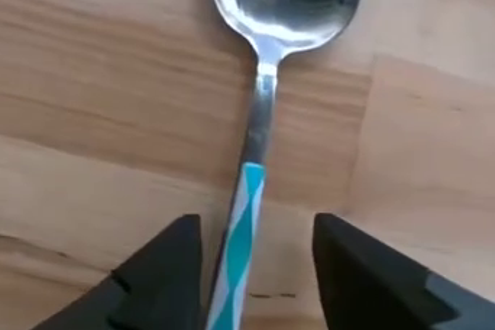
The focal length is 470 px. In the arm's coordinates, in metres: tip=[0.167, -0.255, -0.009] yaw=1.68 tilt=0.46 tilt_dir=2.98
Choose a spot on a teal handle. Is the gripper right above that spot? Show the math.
Teal handle: at (223, 293)
Spot straight below the gripper: (256, 234)
Error right in the picture ≈ -0.008 m
Error up in the picture ≈ -0.013 m
Picture right, in the arm's axes = (cos(yaw), sin(yaw)) = (cos(1.68), sin(1.68)) = (-0.109, 0.994)
Picture up, in the arm's axes = (-sin(yaw), cos(yaw)) = (-0.994, -0.109)
Move = error right × picture right + error up × picture up = -0.008 × (-0.109, 0.994) + (-0.013) × (-0.994, -0.109) = (0.014, -0.007) m
Goal = tip + move = (0.167, -0.255) + (0.014, -0.007) = (0.181, -0.262) m
Length of the move = √(0.014² + (-0.007)²) = 0.016 m
Lined up (within 0.02 m)? 0.016 < 0.02, so yes
